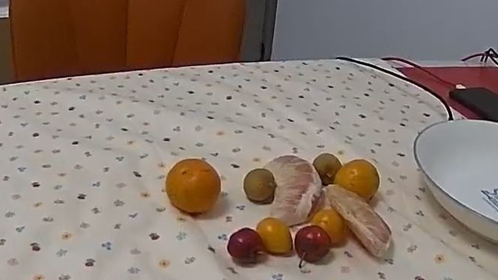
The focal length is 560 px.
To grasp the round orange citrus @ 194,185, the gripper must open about 4 cm.
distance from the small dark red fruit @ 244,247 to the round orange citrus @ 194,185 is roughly 7 cm
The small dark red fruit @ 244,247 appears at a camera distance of 38 cm.
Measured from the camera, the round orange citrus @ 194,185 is 42 cm away.
